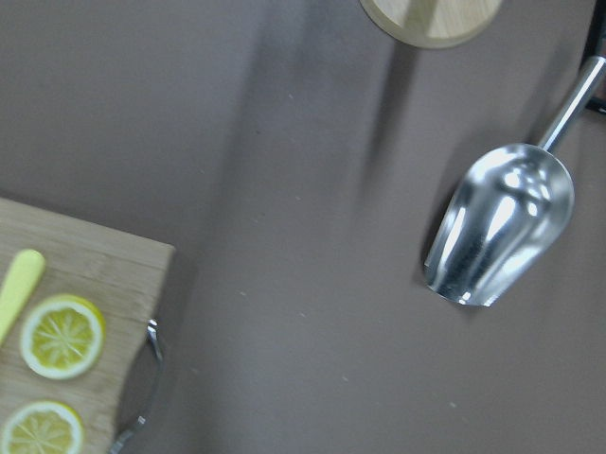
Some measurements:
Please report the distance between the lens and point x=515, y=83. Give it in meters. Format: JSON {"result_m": 0.415}
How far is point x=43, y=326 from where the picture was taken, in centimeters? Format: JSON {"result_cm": 32.5}
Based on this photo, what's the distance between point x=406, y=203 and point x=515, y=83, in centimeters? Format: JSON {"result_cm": 15.9}
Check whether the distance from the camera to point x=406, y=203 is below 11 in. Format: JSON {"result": false}
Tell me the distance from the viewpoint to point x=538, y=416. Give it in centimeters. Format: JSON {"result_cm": 40.1}
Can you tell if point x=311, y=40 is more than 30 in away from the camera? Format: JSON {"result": false}
